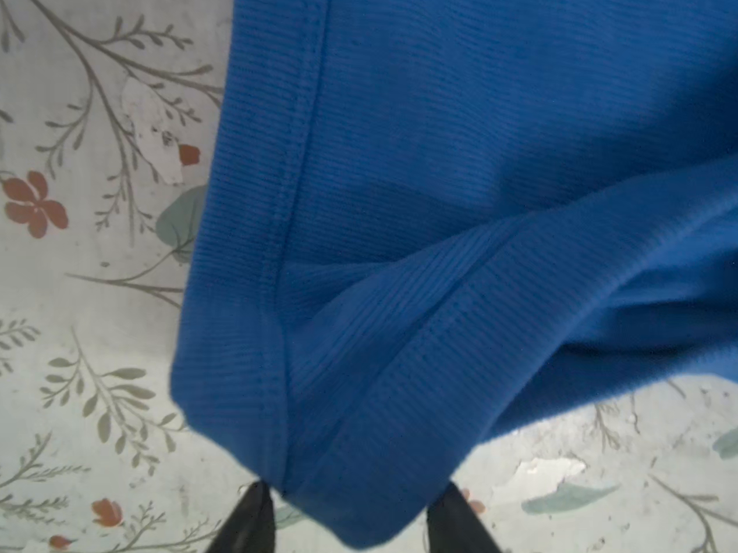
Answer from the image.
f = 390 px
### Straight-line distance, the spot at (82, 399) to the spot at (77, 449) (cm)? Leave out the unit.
2.0

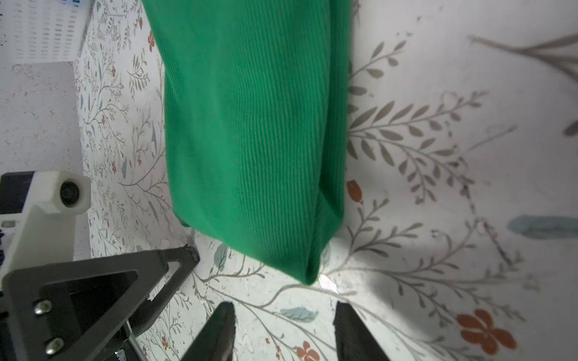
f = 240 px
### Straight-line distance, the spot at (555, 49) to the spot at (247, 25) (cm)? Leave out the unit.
9.8

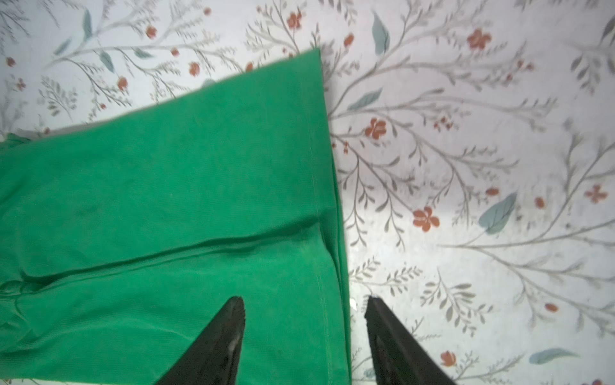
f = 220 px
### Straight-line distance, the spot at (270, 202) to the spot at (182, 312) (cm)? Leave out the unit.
13.1

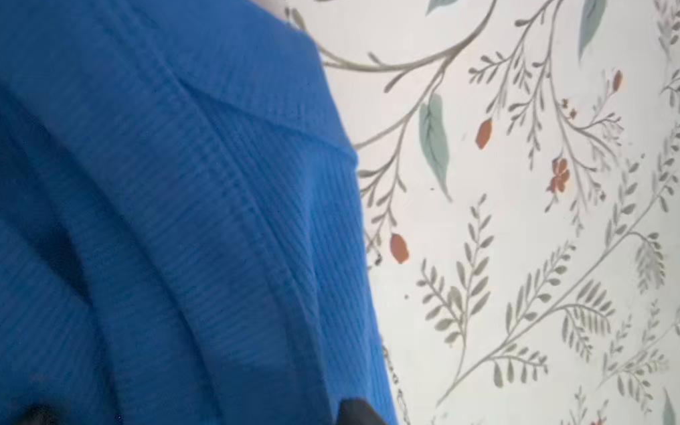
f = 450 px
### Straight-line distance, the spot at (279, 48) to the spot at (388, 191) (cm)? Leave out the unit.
5.9

